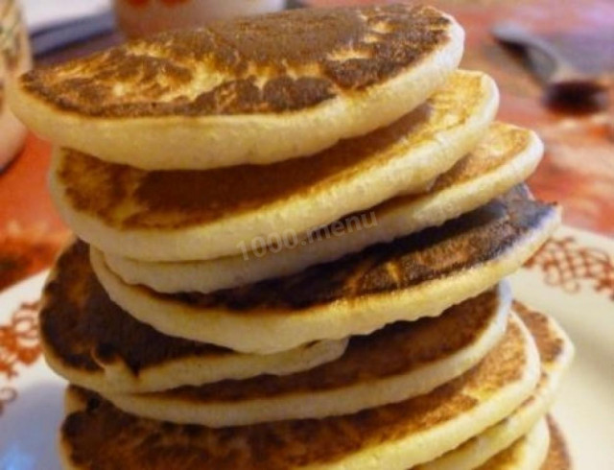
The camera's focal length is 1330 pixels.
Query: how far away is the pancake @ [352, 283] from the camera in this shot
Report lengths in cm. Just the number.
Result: 28.7
